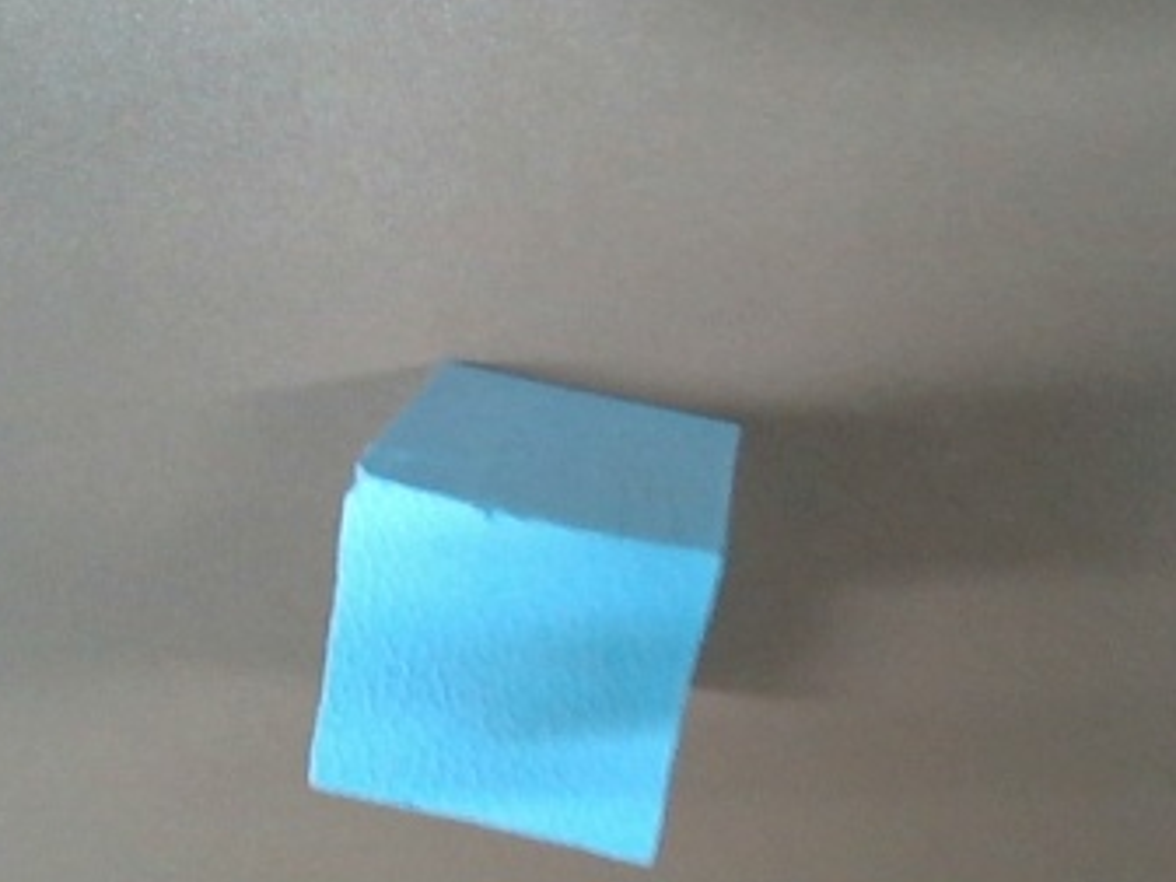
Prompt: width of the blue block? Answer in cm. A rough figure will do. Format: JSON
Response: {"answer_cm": 6}

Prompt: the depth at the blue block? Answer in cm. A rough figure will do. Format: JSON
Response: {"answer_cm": 21}

